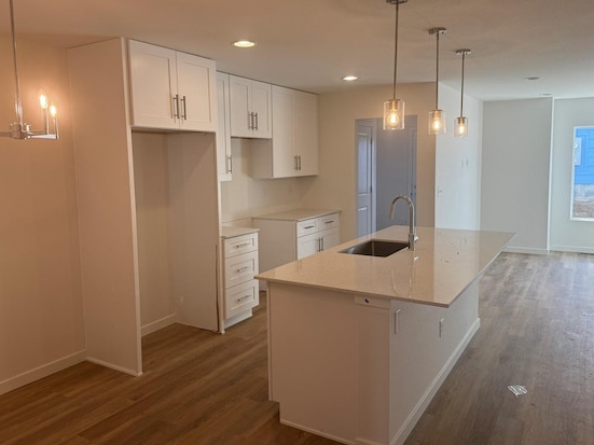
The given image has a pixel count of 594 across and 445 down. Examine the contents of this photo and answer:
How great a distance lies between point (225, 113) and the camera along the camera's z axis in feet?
14.9

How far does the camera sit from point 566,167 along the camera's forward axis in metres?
7.61

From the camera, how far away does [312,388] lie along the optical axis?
8.99 ft

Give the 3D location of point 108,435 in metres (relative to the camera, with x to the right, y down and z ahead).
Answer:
(-1.10, 1.24, 2.77)

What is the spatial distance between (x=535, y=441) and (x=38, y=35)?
3931 mm

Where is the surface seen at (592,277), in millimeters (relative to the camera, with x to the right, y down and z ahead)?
(3757, 698, 6142)

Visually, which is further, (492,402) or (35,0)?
(492,402)

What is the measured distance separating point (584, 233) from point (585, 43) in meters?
4.87

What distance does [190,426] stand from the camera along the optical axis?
286 cm

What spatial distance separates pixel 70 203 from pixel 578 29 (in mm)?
3865

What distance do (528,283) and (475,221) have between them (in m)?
2.06

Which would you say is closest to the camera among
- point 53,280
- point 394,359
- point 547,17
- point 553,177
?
point 394,359

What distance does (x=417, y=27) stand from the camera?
3.14 metres

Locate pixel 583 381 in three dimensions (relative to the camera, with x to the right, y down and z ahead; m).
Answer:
(2.00, 1.11, 3.37)

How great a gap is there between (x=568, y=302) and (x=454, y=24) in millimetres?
3535

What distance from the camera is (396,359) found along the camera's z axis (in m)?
2.50

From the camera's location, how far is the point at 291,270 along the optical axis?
2.86 m

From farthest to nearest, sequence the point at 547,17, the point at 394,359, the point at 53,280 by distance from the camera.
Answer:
1. the point at 53,280
2. the point at 547,17
3. the point at 394,359

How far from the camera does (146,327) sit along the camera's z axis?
4342 millimetres

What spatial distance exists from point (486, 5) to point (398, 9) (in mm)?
495

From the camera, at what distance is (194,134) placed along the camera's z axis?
13.7 feet

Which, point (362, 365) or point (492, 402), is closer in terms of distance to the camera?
point (362, 365)
